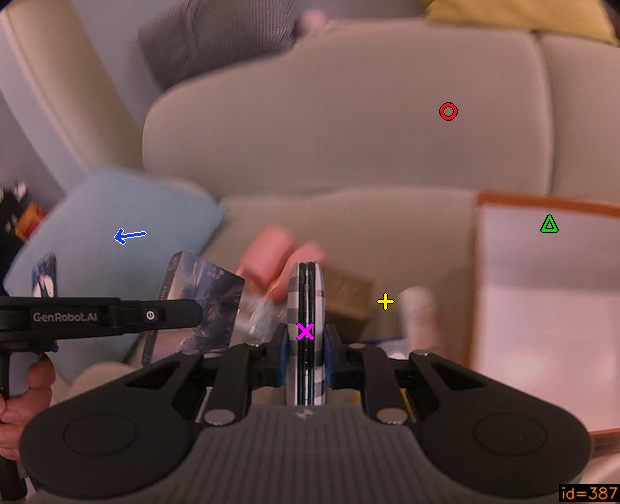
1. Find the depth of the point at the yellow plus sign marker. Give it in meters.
0.326
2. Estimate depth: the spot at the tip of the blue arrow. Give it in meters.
0.423
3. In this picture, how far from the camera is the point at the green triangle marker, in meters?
0.209
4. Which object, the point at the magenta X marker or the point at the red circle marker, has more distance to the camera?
point at the red circle marker
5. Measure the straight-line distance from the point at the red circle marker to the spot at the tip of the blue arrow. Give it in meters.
0.585
